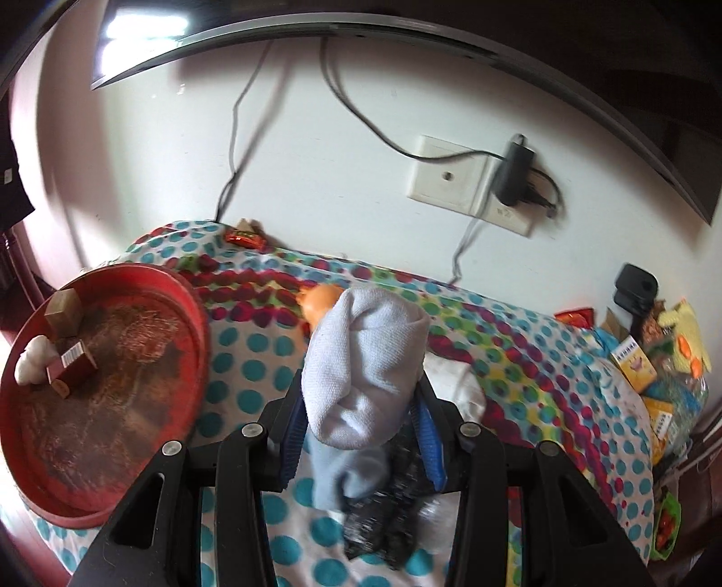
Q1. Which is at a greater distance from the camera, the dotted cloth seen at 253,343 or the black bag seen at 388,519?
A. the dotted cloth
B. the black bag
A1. A.

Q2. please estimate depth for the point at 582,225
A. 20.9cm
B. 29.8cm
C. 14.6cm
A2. B.

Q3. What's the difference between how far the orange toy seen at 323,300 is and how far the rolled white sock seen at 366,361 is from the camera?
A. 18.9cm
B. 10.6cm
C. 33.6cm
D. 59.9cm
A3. A.

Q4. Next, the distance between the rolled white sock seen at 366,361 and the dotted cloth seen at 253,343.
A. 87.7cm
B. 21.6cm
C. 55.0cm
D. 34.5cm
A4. B.

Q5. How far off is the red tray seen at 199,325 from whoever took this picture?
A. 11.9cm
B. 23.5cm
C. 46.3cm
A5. B.

